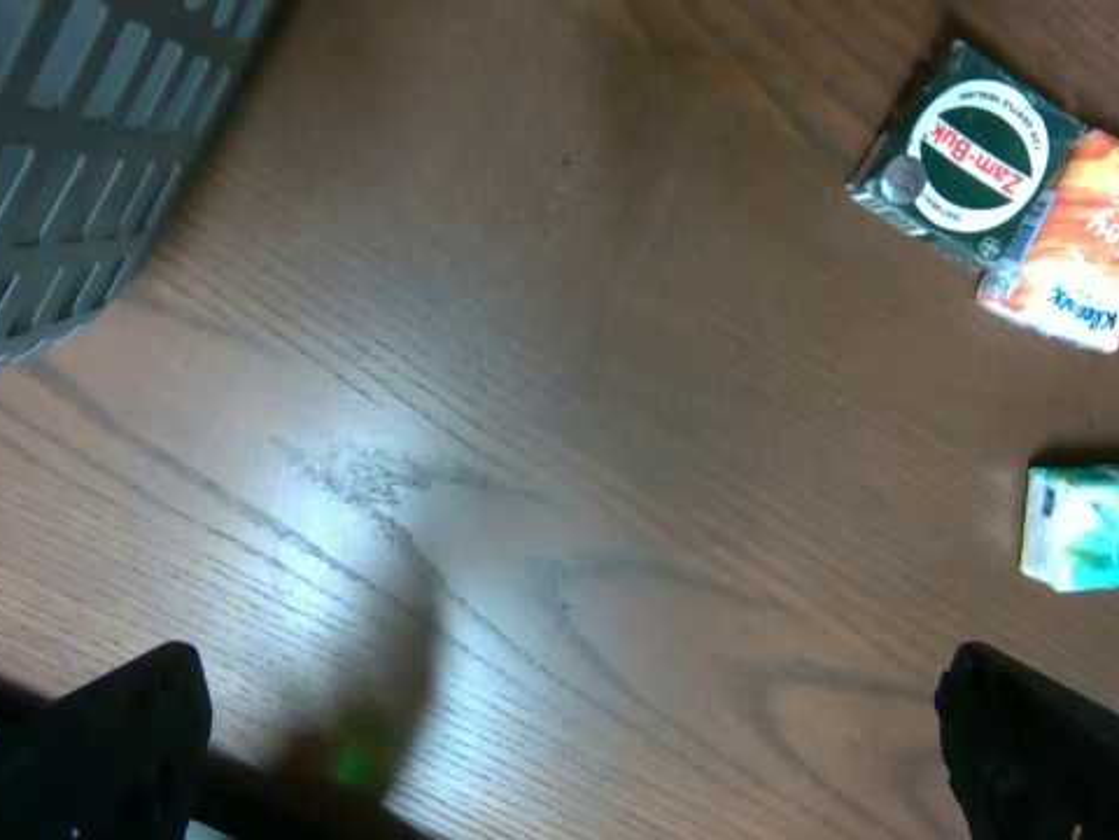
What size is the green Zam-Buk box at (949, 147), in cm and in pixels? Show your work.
True size ≈ 6.6 cm
Endpoints: (895, 112), (1038, 205)
Size in the image = √((1038 − 895)² + (205 − 112)²) = 171 px
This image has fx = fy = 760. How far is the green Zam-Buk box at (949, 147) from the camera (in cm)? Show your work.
Distance from the camera = focal length × true size ÷ size in the image = 760 × 6.6 ÷ 171 = 29.3 cm
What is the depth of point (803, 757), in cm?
37.3
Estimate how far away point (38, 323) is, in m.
0.243
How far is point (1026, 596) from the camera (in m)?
0.357
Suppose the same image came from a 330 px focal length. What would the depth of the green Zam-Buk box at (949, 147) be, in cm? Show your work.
Distance from the camera = focal length × true size ÷ size in the image = 330 × 6.6 ÷ 171 = 12.7 cm
